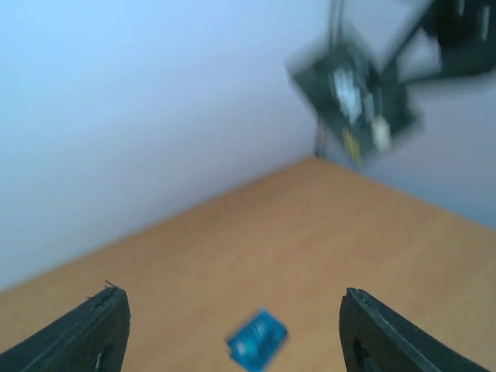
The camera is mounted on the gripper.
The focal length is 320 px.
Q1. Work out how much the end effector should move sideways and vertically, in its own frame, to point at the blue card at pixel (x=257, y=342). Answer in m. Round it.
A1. It's 0.03 m right and 0.33 m down in the gripper's frame.

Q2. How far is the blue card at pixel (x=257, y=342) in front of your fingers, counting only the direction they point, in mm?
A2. The blue card at pixel (x=257, y=342): 255 mm.

